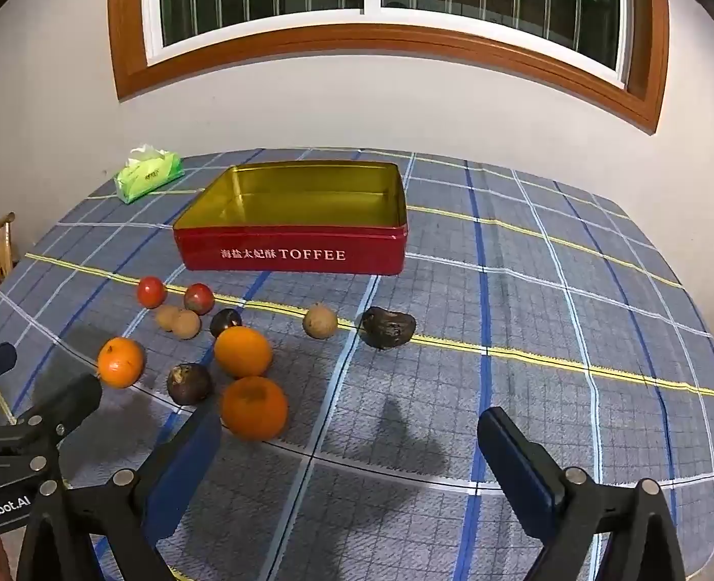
Please tell me the depth of the empty red TOFFEE tin at 296,253 as seen from the camera. Answer in centimeters. Round it. Write numbers in words.
=> Twenty-eight centimetres
If I'm looking through this camera, how far away is point 345,371? Answer in centimeters. Round it. Write numbers in words.
=> Twenty-one centimetres
What depth would a depth sensor at the camera report for point 128,354? Answer in centimeters. Round it. Write numbers in words.
=> Nineteen centimetres
Check if point 178,229 is closer to camera than point 296,66. Yes or no?
=> Yes
Can you tell how far point 316,531 is from the camera? Answer in centimeters. Round it. Write numbers in words.
=> Thirteen centimetres
Is point 343,312 or is point 98,180 the farther one from the camera?
=> Point 98,180
